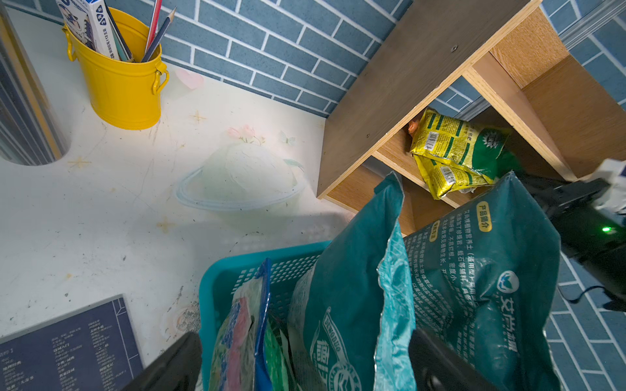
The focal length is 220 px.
What distance is the spot at (377, 112) from the camera at?
39.0 centimeters.
From the camera, how far is the spot at (77, 173)?
30.3 centimeters.
Are the camera and the basket at (217, 281) separated by more than 41 centimeters? Reply YES or NO.
NO.
Range to the spot at (45, 16)?
36.6 centimeters.
i need the depth for the spot at (200, 173)
39.0 centimeters.
The spot at (365, 74): more than 100 centimeters from the lens or not? Reply YES or NO.
NO.
How far back from the lens is the spot at (53, 94)?
32.6 centimeters.
What depth does the camera see the spot at (67, 320) at?
24.0 centimeters.
